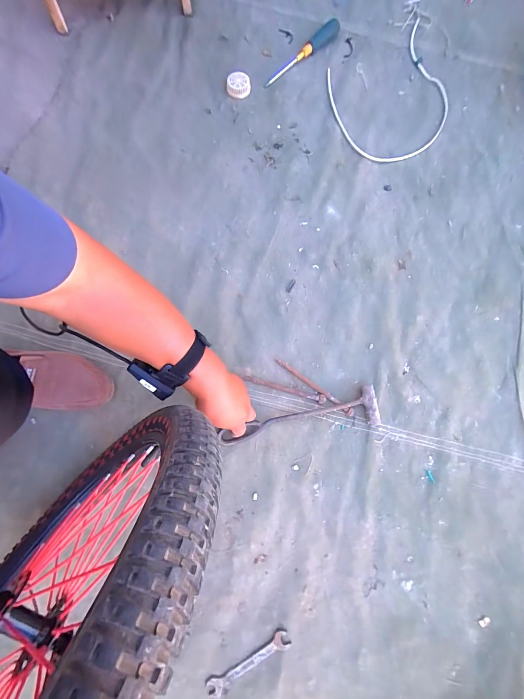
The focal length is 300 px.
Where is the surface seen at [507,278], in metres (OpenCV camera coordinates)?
(0.496, -0.144, 0.606)

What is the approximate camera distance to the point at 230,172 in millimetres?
661

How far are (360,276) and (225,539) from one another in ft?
1.837

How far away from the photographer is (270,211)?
0.641 meters

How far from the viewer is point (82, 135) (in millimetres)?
674

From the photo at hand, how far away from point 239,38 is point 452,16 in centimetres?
49.0

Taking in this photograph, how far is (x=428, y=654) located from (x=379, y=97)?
109.8 cm

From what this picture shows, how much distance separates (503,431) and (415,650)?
0.408 m

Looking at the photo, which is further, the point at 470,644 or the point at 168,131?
the point at 168,131

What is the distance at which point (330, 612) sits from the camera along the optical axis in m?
0.506

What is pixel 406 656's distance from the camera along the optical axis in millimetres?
504

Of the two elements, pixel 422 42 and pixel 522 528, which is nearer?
pixel 522 528

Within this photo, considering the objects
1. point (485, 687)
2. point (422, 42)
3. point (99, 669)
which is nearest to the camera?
point (99, 669)

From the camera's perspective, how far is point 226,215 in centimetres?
63.0

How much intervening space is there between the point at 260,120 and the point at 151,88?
26.4 centimetres

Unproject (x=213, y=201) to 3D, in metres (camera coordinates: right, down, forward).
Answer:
(-0.103, -0.314, 0.637)

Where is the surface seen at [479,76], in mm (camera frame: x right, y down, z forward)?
(476, -598, 657)

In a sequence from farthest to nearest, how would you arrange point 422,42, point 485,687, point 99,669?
point 422,42, point 485,687, point 99,669

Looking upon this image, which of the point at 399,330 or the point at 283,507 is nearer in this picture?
the point at 283,507

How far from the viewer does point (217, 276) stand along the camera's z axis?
0.614 metres

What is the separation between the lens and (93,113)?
688 millimetres

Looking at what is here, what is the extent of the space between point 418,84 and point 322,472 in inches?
33.84

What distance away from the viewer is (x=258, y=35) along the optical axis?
0.715 metres
